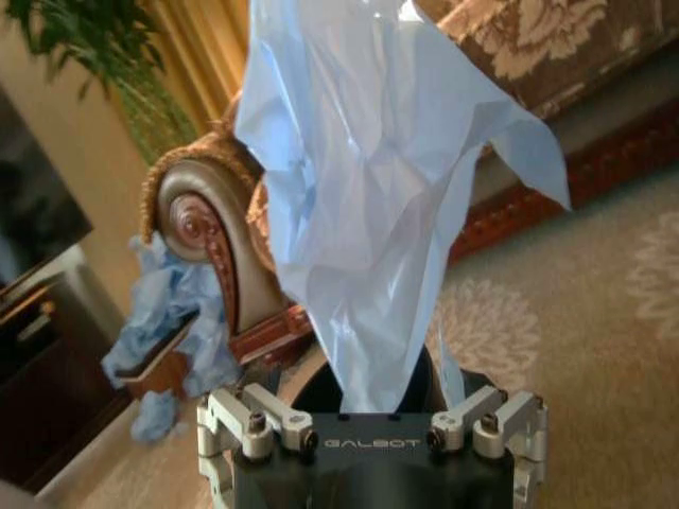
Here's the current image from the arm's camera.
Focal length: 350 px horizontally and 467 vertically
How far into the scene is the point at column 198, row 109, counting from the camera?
Depth: 255 centimeters.

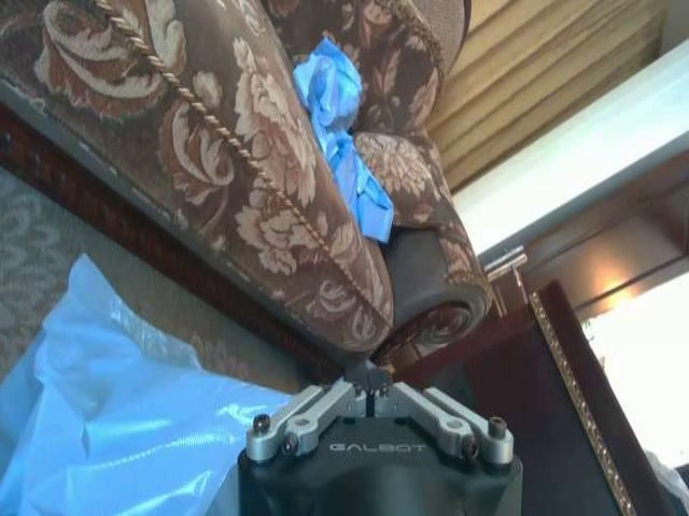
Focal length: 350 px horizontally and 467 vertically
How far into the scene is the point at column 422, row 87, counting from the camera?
Depth: 142 centimeters.

